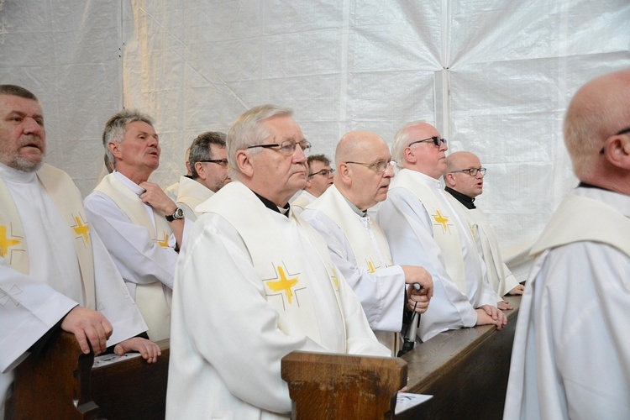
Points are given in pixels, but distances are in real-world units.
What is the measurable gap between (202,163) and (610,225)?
4.22 m

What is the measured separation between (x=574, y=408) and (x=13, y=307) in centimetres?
226

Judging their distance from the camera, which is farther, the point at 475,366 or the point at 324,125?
the point at 324,125

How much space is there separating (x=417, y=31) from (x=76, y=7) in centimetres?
383

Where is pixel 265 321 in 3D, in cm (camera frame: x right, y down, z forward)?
(-17, 39, 228)

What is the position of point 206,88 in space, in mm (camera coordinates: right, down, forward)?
(-1190, -1328, 7137)

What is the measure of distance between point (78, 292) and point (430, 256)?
218 cm

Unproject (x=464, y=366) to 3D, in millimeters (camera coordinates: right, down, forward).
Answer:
(746, 784, 3266)

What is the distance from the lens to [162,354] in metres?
3.07

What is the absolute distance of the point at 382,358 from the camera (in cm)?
203

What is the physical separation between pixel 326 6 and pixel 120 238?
3.72 meters

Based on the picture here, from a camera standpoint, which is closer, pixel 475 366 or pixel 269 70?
pixel 475 366

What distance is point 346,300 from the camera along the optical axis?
2.90m

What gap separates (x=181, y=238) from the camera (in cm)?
439

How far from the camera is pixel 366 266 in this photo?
3.87 meters

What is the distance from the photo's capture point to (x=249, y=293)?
92.0 inches

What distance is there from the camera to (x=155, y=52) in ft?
23.9

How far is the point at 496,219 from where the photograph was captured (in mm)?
6289

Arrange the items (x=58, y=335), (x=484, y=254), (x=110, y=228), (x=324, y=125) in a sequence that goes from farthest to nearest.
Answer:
(x=324, y=125) → (x=484, y=254) → (x=110, y=228) → (x=58, y=335)

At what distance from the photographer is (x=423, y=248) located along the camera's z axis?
14.1 ft

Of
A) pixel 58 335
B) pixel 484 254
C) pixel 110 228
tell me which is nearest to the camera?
pixel 58 335

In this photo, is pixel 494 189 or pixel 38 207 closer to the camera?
pixel 38 207

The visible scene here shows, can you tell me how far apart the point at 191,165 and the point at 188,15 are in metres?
2.31
